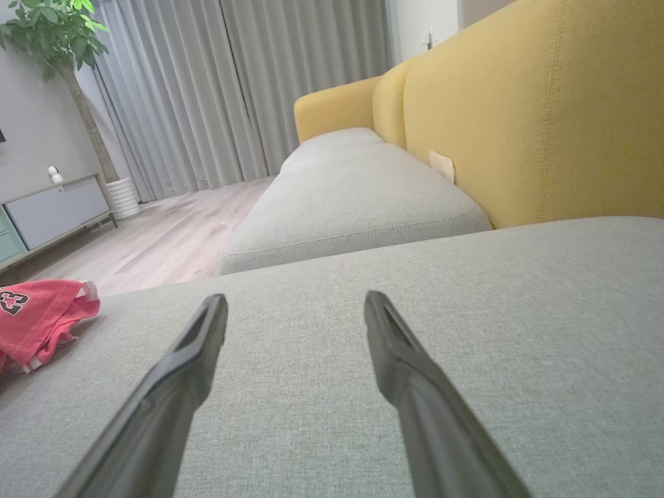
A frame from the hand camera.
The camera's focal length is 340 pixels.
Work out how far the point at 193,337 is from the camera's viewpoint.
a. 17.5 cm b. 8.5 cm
b
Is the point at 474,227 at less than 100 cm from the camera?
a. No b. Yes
b
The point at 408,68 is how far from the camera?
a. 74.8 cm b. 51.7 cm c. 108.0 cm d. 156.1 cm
d
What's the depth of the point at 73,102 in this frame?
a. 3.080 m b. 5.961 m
a
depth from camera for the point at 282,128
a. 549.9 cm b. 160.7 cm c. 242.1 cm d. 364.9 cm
d
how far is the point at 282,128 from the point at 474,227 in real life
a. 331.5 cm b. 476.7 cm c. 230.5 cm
a
